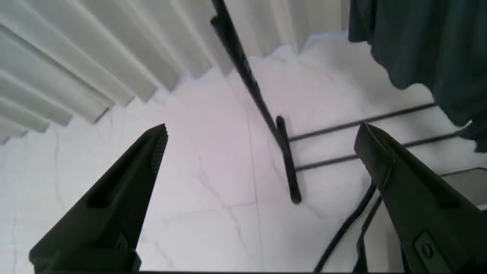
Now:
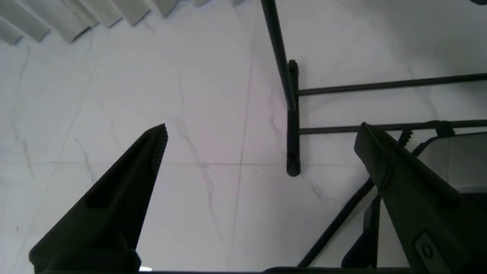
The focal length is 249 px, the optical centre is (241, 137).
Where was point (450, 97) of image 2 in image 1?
[394, 127]
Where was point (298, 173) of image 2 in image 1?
[300, 200]
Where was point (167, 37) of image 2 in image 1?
[176, 108]
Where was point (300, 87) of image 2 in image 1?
[288, 136]
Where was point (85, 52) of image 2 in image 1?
[108, 129]
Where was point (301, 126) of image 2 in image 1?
[295, 165]
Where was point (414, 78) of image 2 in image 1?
[368, 116]
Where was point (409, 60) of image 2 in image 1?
[362, 103]
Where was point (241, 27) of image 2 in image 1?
[234, 92]
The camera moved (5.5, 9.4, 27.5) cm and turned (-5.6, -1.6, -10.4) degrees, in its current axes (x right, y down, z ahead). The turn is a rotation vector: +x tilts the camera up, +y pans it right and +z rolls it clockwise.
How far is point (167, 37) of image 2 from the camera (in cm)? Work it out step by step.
Same point in image 1: (176, 108)
Lens distortion: small
Corrected for the turn = (176, 108) rotated by (5.6, 1.6, 10.4) degrees = (191, 73)
Shift in y = 73 − 37 = 36 px
Pixels from centre = 73 − 137 = -64 px
Depth = (focal length × move down − pixels from centre × move ahead) / shift = (249 × 9.4 − (-64) × 27.5) / 36 = (2340.6 − (-1760)) / 36 = 4100.6 / 36 = 113.9 cm
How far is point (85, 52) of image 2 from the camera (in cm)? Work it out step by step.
Same point in image 1: (108, 129)
Lens distortion: small
Corrected for the turn = (108, 129) rotated by (5.6, 1.6, 10.4) degrees = (121, 82)
Shift in x = 121 − 85 = 36 px
Pixels from centre = 121 − 241 = -120 px
Depth = (focal length × move right − pixels from centre × move ahead) / shift = (249 × 5.5 − (-120) × 27.5) / 36 = (1369.5 − (-3300)) / 36 = 4669.5 / 36 = 129.7 cm
